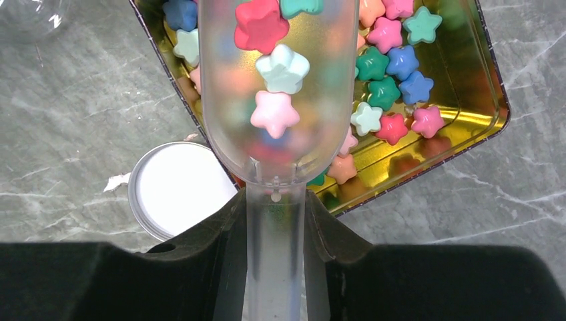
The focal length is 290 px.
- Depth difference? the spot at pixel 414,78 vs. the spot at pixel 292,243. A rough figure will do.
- The spot at pixel 414,78 is 8 cm farther back.
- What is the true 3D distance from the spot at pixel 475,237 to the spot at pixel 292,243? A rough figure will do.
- roughly 22 cm
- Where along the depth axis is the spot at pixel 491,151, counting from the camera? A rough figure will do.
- Approximately 24 cm.
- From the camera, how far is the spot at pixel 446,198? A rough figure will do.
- It's about 25 cm away.
